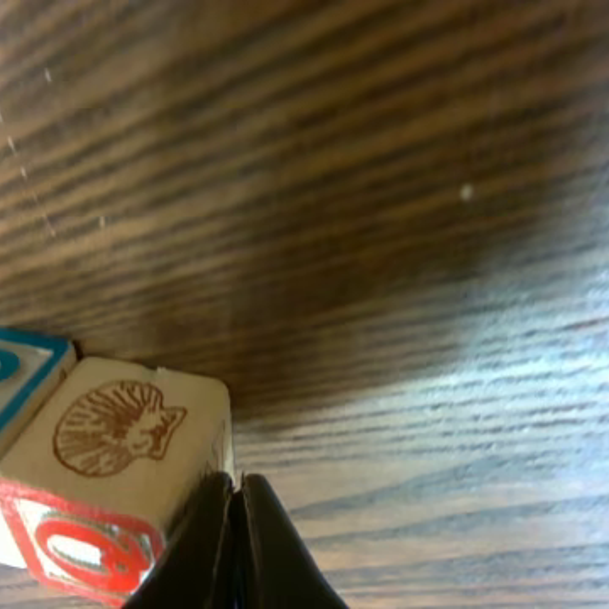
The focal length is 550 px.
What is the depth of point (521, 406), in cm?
8.2
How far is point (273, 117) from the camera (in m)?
0.070
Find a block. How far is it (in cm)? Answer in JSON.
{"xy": [114, 454], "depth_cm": 8.5}
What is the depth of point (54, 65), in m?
0.075
